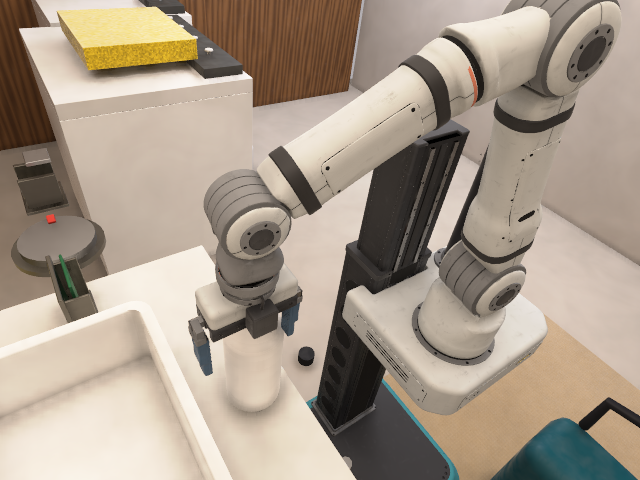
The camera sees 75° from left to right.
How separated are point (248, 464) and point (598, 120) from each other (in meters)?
2.79

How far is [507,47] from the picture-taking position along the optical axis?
0.39 m

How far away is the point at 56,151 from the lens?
9.296ft

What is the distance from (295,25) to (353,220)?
6.108 feet

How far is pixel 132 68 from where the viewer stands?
1.71 meters

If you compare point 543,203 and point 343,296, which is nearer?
point 343,296

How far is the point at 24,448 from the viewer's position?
0.61 metres

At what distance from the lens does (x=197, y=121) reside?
174.1cm

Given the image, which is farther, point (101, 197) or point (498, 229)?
point (101, 197)

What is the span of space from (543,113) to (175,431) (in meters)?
0.67

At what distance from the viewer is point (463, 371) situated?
2.536ft

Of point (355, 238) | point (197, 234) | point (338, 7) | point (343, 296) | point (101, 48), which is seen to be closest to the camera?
point (343, 296)

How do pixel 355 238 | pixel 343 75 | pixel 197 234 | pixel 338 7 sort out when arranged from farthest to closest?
pixel 343 75
pixel 338 7
pixel 355 238
pixel 197 234

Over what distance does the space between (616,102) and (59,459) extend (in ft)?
9.71

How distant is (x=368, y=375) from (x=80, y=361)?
768 mm

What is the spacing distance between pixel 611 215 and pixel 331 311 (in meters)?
1.91

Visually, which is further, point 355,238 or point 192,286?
point 355,238

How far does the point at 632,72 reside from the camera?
7.551ft

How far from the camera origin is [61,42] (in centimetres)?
183.9

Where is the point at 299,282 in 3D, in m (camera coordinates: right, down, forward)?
(-0.106, 0.219, 2.171)

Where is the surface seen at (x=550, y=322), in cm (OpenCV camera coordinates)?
(116.3, 41.6, 212.3)

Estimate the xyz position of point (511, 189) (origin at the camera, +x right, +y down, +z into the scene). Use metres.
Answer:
(0.252, -0.067, 0.554)

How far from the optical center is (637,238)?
2532mm
